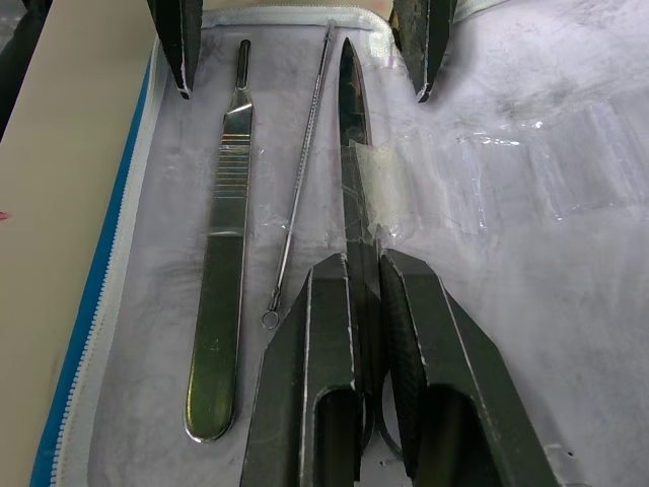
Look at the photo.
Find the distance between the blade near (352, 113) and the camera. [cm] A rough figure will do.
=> 12
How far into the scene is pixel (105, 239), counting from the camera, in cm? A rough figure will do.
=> 10
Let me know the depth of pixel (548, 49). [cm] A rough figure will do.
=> 12
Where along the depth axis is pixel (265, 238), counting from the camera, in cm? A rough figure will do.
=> 10
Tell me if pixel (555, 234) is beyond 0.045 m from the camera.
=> Yep.
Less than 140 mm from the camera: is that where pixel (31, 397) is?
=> Yep.
